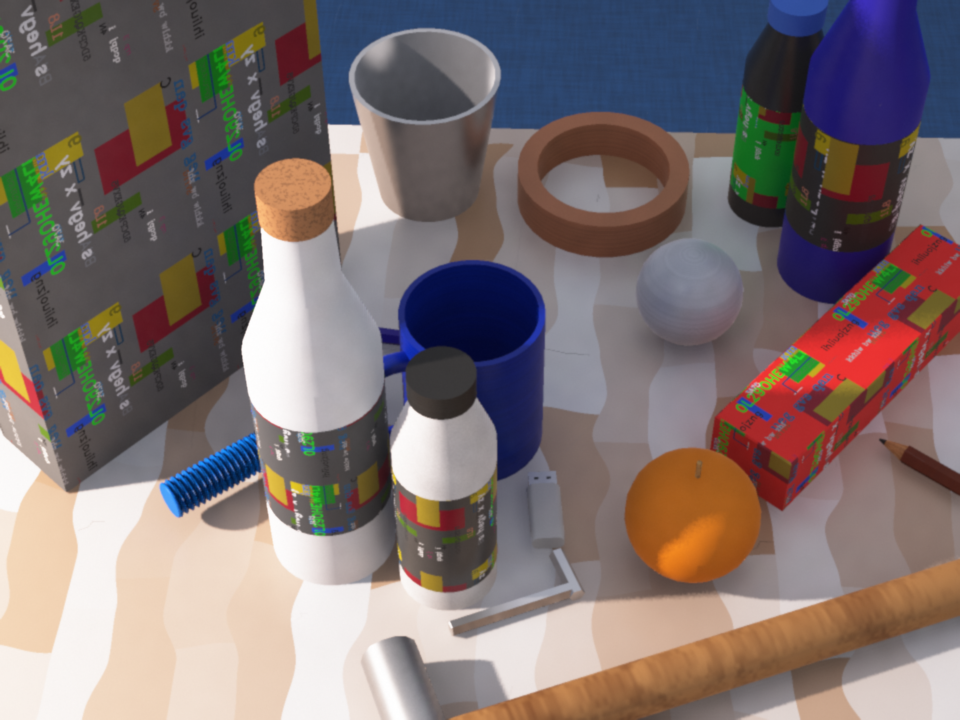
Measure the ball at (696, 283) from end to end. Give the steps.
Physical size: about 5.6 cm
Edges: (651, 329), (727, 254)
Apparent size = sqrt((727 - 651)^2 + (329 - 254)^2) = 107 px
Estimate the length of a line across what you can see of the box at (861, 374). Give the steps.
Physical size: about 5.7 cm
Edges: (812, 325), (889, 402)
Apparent size = sqrt((889 - 812)^2 + (402 - 325)^2) = 109 px
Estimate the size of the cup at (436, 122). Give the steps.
Physical size: about 10.7 cm
Edges: (411, 30), (462, 212)
Apparent size = sqrt((462 - 411)^2 + (212 - 30)^2) = 189 px
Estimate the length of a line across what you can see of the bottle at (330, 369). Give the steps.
Physical size: about 5.8 cm
Edges: (247, 382), (382, 361)
Apparent size = sqrt((382 - 247)^2 + (382 - 361)^2) = 137 px
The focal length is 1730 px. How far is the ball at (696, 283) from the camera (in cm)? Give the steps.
Distance from the camera = focal length * physical size / apparent size = 1730 * 5.6 / 107 = 90.5 cm
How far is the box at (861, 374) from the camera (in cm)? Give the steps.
Distance from the camera = focal length * physical size / apparent size = 1730 * 5.7 / 109 = 90.5 cm
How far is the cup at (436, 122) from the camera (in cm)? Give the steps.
Distance from the camera = focal length * physical size / apparent size = 1730 * 10.7 / 189 = 97.9 cm
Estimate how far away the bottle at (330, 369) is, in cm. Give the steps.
Distance from the camera = focal length * physical size / apparent size = 1730 * 5.8 / 137 = 73.2 cm
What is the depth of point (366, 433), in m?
0.758
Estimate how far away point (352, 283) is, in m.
0.964
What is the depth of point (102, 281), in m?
0.803
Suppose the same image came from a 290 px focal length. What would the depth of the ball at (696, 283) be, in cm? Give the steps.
Distance from the camera = focal length * physical size / apparent size = 290 * 5.6 / 107 = 15.2 cm
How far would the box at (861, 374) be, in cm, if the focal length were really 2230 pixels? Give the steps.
Distance from the camera = focal length * physical size / apparent size = 2230 * 5.7 / 109 = 116.6 cm
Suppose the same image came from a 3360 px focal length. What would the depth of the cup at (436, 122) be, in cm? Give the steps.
Distance from the camera = focal length * physical size / apparent size = 3360 * 10.7 / 189 = 190.2 cm
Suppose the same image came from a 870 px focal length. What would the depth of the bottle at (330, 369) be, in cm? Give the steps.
Distance from the camera = focal length * physical size / apparent size = 870 * 5.8 / 137 = 36.8 cm
